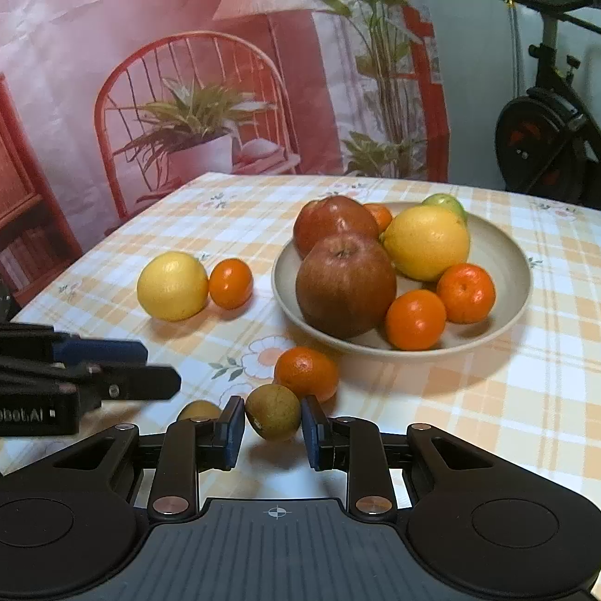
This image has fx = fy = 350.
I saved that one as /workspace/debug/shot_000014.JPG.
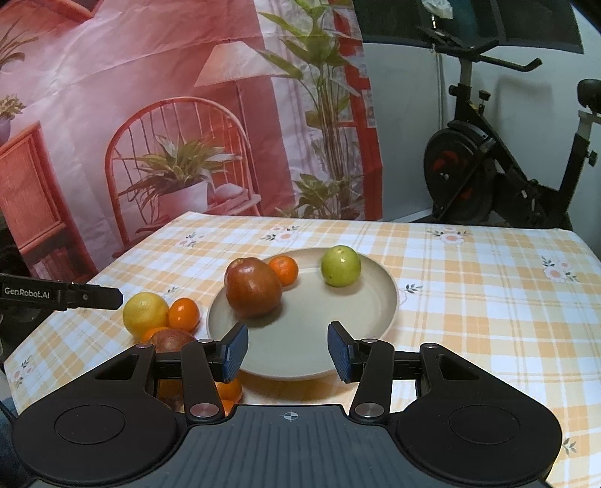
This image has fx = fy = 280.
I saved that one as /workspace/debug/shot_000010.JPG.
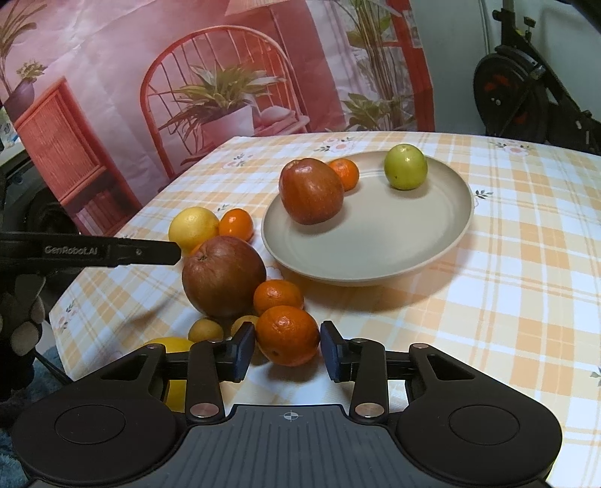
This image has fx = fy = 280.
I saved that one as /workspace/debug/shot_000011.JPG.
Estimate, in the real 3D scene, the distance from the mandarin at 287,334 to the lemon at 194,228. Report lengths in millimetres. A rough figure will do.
187
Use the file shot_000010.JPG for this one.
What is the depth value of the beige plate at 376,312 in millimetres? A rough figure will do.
271
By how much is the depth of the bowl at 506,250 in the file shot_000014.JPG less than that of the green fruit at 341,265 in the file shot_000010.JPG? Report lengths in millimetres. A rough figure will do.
75
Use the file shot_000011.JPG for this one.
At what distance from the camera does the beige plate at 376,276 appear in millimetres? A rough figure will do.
174
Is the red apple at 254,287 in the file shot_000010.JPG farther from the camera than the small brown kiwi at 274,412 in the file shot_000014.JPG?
yes
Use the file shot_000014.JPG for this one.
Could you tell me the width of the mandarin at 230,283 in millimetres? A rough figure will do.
35
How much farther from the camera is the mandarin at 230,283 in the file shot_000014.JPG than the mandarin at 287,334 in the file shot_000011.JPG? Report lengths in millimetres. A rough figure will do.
128
